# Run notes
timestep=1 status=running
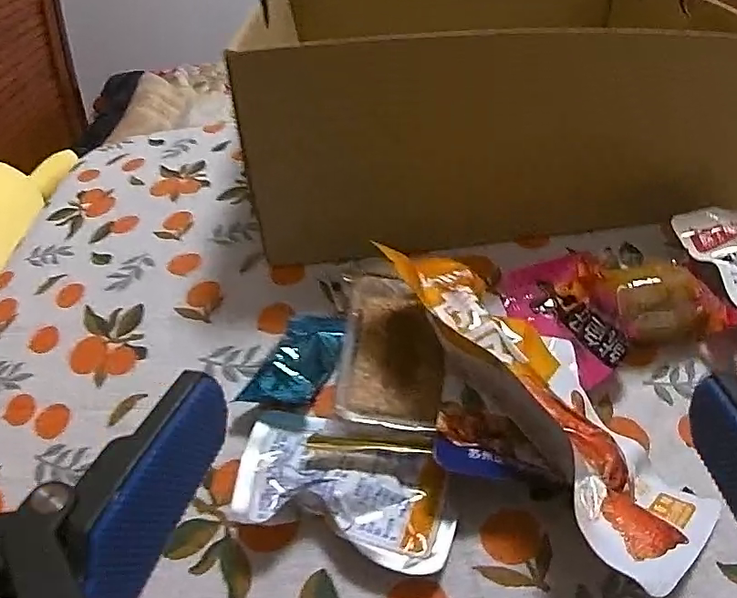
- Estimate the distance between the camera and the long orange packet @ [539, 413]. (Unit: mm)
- 173 mm
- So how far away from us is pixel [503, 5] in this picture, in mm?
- 417 mm
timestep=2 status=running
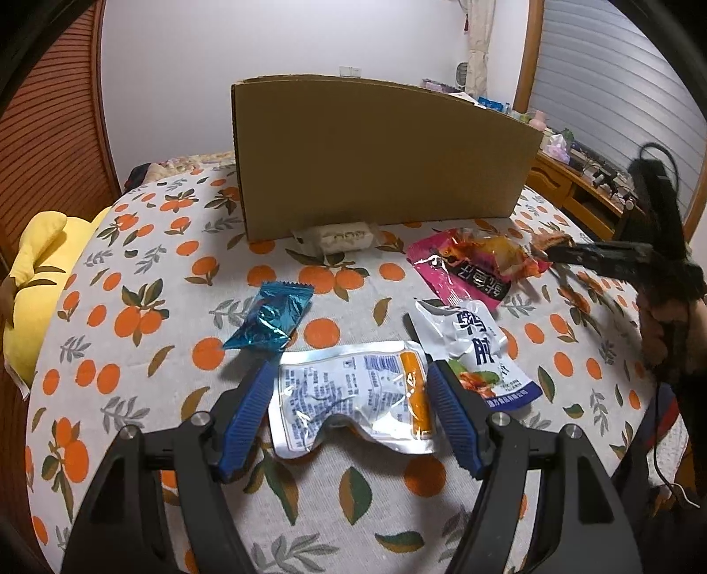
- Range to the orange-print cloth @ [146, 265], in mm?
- 174 mm
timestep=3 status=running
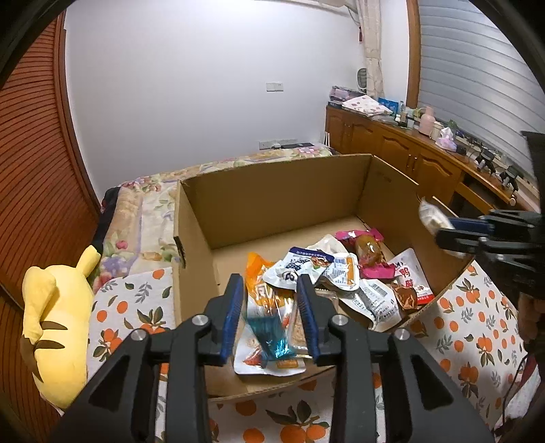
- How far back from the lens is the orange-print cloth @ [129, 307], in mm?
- 228 mm
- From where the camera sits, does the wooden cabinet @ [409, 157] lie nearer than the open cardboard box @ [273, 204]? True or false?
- false
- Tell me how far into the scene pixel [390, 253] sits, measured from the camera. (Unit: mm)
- 301 mm
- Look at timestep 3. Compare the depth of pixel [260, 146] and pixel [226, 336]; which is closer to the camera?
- pixel [226, 336]
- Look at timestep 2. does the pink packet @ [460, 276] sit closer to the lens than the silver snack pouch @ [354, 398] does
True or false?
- false
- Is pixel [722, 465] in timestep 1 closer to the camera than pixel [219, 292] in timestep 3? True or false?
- true
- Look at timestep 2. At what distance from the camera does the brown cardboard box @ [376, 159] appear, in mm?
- 182 mm
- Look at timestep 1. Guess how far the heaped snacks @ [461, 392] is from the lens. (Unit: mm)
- 198 mm
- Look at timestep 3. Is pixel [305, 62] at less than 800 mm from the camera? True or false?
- false
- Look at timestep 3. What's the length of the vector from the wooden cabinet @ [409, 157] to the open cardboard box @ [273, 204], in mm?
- 1395 mm
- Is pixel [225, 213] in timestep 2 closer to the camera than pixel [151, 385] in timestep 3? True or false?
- false
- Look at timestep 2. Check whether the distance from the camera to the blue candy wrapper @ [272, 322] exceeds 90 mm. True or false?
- true
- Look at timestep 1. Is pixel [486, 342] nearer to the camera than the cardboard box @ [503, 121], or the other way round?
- pixel [486, 342]
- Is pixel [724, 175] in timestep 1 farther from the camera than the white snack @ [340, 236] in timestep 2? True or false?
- true
